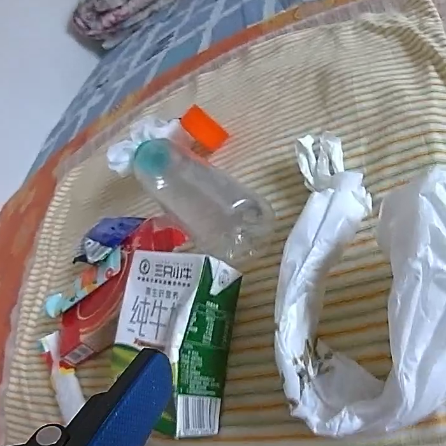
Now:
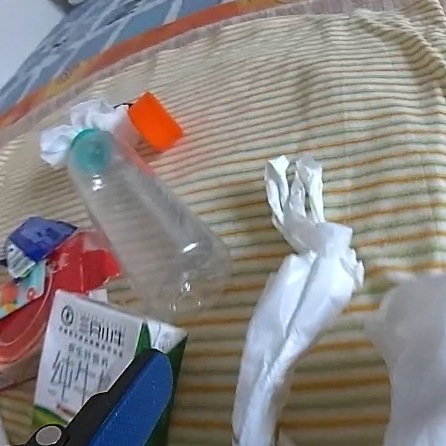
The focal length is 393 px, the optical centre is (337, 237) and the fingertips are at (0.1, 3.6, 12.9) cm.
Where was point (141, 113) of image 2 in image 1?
[192, 123]
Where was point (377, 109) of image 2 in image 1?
[381, 90]
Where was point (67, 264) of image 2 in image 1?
[140, 244]
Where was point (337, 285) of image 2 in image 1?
[351, 209]
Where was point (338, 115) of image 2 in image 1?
[350, 99]
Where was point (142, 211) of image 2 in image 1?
[201, 189]
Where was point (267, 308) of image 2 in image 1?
[298, 229]
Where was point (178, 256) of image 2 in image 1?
[230, 212]
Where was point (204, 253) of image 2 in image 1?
[250, 207]
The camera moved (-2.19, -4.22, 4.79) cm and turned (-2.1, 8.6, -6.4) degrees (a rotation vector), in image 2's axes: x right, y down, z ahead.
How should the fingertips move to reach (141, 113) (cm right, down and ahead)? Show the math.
Match in image 1: (192, 123)
Lens distortion: noticeable, but triangulation still works here
Corrected for the turn = (192, 123) rotated by (2.1, -8.6, 6.4) degrees = (134, 78)
Parallax in y = 78 − 113 = -35 px
Pixels from centre = 78 − 237 = -159 px
Depth = (focal length × move down − pixels from centre × move ahead) ÷ parallax = (393 × (-4.22) − (-159) × 4.79) ÷ (-35) = (-1658.46 − (-761.61)) ÷ (-35) = -896.85 ÷ (-35) = 25.6 cm
Right of the camera ≈ -14.5 cm
Down from the camera ≈ -9.2 cm
From the fingertips = (right, down, depth) − fingertips = (-14.5, -9.2, 25.6) − (0.1, 3.6, 12.9) = (-14.6, -12.8, 12.7) cm
Between the fingers? no
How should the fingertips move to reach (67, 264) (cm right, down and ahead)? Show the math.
Match in image 1: (140, 244)
Lens distortion: too large to triangulate
Depth by eye ≈ 21.3 cm
Right of the camera ≈ -17.7 cm
Down from the camera ≈ 1.8 cm
From the fingertips = (right, down, depth) − fingertips = (-17.7, 1.8, 21.3) − (0.1, 3.6, 12.9) = (-17.8, -1.8, 8.4) cm
Between the fingers? no
